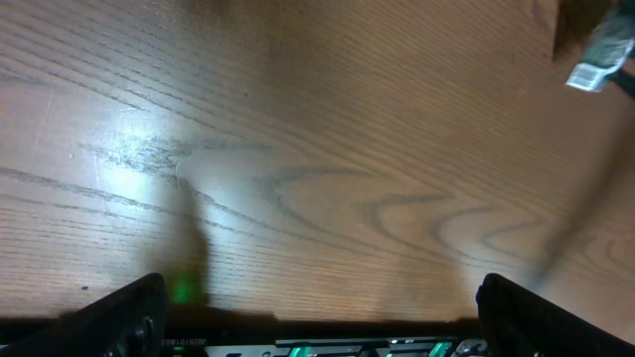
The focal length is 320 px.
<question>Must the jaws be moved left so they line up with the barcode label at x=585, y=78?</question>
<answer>no</answer>
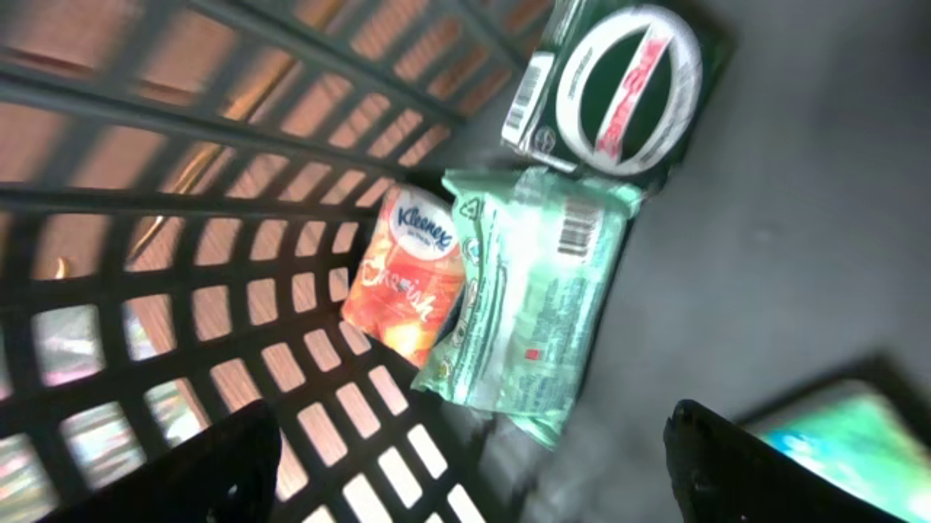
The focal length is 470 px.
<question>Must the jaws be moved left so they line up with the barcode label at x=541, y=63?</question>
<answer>no</answer>
